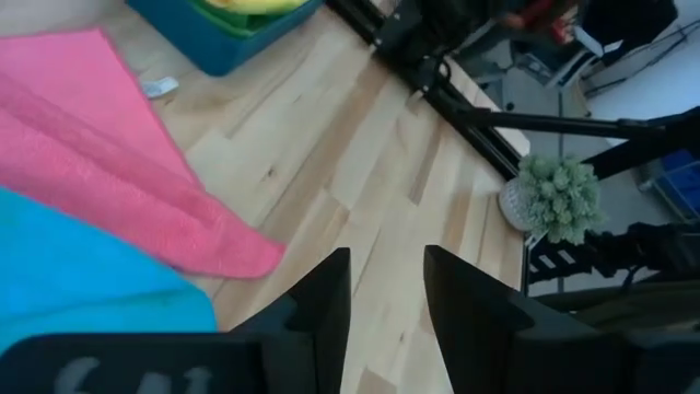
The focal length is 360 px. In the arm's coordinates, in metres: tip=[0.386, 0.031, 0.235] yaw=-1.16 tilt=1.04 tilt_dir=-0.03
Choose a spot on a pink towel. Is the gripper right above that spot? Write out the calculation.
Pink towel: at (93, 160)
Going straight down, the gripper lands at: (190, 352)
Offset right in the picture ≈ -0.106 m
Offset up in the picture ≈ 0.126 m
Picture right, in the arm's axes = (cos(yaw), sin(yaw)) = (cos(-1.16), sin(-1.16)) = (0.399, -0.917)
Picture up, in the arm's axes = (-sin(yaw), cos(yaw)) = (0.917, 0.399)
Move = offset right × picture right + offset up × picture up = -0.106 × (0.399, -0.917) + 0.126 × (0.917, 0.399) = (0.073, 0.147) m
Target = tip + move = (0.386, 0.031) + (0.073, 0.147) = (0.459, 0.178) m
Length of the move = √(0.073² + 0.147²) = 0.164 m
Lined up (within 0.02 m)? 0.164 ≥ 0.02, so no
